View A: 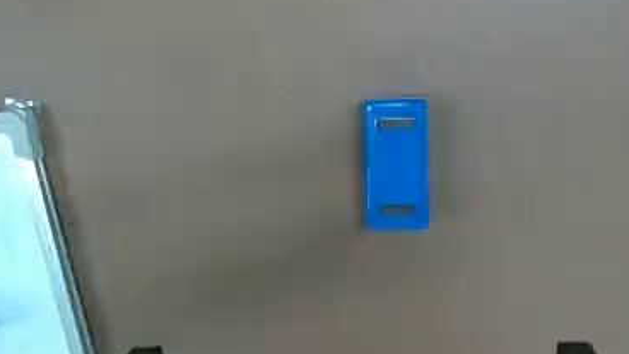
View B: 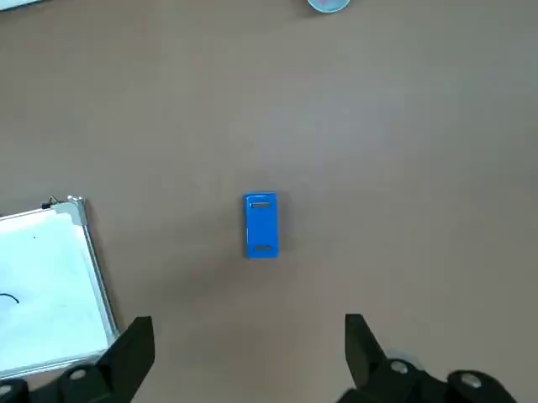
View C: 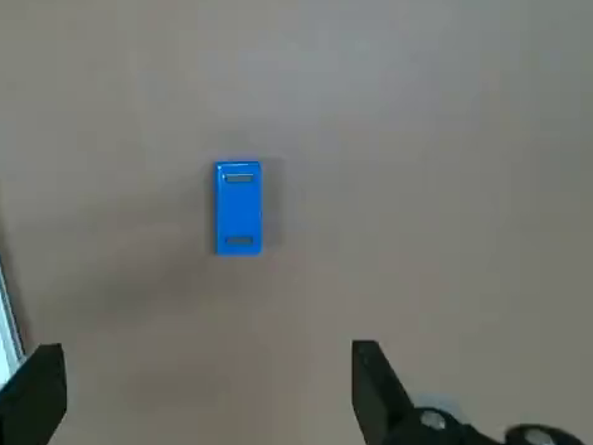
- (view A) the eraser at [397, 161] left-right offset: 0.2 cm right
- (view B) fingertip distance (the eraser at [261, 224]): 38.3 cm
